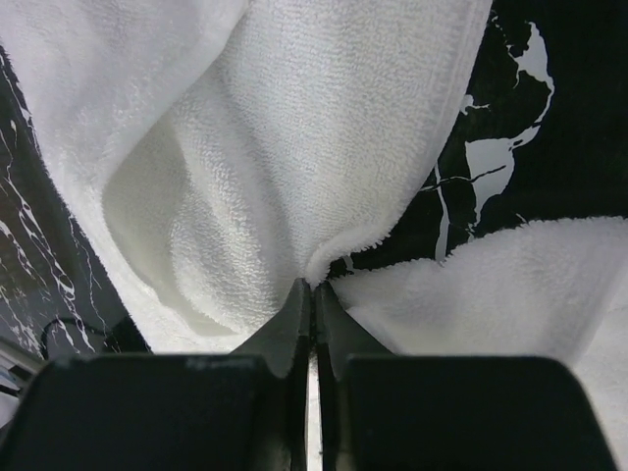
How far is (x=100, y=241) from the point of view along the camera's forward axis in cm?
19.3

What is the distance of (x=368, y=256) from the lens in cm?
14.6

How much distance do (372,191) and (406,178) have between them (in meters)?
0.013

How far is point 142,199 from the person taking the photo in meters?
0.178

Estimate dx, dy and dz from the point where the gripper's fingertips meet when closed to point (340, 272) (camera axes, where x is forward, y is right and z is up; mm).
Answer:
(5, 11, 6)

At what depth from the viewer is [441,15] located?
0.100 m

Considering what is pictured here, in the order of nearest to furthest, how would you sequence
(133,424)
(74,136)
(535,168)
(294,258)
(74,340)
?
(133,424), (535,168), (294,258), (74,136), (74,340)

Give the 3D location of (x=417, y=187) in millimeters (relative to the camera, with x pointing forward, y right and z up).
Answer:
(125, 32, 17)

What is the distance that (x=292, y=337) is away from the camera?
9.0 cm

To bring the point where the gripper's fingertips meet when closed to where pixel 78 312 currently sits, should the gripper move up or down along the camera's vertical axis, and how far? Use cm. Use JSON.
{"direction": "down", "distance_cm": 4.0}

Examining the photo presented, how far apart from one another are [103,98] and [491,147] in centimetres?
15.6

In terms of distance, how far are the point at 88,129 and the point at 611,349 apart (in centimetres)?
21.8

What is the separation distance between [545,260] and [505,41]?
6.1cm

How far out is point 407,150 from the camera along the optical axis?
0.120 m

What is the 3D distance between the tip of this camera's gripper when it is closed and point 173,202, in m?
0.076

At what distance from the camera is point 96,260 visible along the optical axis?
0.841 ft

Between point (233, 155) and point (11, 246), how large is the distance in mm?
288

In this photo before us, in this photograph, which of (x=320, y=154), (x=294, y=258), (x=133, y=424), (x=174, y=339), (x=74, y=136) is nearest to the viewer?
(x=133, y=424)

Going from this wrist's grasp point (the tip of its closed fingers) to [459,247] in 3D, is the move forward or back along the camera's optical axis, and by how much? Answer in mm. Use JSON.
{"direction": "back", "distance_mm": 23}

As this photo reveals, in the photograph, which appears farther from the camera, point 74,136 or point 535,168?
point 74,136

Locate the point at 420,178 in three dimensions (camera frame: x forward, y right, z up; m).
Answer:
(0.123, 0.033, 0.020)

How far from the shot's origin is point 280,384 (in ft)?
0.145

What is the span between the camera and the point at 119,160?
0.174 meters

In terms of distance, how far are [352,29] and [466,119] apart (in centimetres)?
4.2

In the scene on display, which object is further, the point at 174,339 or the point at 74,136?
the point at 174,339

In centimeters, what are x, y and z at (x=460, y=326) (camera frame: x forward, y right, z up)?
(13.0, 4.8, -2.9)

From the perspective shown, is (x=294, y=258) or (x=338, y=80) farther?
(x=294, y=258)
